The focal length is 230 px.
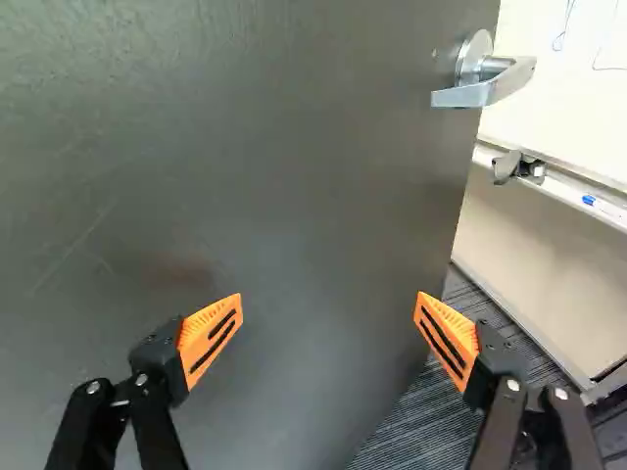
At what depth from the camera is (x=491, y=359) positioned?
109 millimetres

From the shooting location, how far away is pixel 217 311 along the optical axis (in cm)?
15.6

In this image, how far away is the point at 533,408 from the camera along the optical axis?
9.7 centimetres

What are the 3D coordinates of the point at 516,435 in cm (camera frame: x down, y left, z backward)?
(6.9, -7.0, -8.1)

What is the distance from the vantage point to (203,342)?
0.136m

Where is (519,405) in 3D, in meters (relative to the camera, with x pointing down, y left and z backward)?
(0.066, -0.081, -0.092)

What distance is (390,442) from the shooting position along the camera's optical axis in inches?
32.08

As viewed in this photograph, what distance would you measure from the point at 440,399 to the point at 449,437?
115mm

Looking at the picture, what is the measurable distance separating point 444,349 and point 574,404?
59 mm

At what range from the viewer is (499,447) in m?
0.077

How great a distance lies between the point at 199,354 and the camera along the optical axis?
0.132 meters

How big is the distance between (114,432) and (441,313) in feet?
0.585

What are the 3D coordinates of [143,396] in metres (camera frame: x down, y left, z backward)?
(0.063, 0.075, -0.096)

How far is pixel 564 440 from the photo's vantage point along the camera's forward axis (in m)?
0.079

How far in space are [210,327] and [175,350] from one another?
1.12 inches

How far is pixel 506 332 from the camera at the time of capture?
100.8 cm
